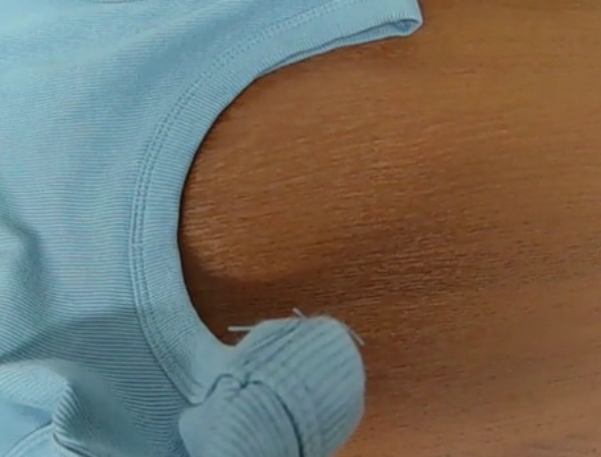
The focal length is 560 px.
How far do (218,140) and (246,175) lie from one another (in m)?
0.02

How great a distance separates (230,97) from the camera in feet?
0.73

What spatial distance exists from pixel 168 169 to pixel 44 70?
3.35 inches

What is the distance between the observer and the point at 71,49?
0.24 m

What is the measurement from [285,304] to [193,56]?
4.37 inches

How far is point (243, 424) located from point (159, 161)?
14.5 cm

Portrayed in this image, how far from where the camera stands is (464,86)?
0.746 feet

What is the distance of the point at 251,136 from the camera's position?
0.733 feet

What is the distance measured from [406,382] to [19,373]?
147 millimetres

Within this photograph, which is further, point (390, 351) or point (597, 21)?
point (597, 21)

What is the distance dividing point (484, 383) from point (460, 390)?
0.01m

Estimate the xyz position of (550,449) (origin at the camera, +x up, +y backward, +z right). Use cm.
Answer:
(-8.5, -18.9, 10.3)

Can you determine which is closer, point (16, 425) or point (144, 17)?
point (16, 425)

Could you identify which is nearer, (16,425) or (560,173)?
(16,425)

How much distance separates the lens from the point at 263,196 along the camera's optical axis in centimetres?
21.7

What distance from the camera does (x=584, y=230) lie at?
211mm

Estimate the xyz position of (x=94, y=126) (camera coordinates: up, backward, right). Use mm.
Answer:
(44, -223, -87)

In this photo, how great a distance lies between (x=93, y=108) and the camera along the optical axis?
0.23 m

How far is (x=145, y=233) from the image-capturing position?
0.21 metres

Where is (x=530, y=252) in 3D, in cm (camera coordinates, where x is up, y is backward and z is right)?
(-0.9, -20.9, 9.4)

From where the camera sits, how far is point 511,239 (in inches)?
8.29
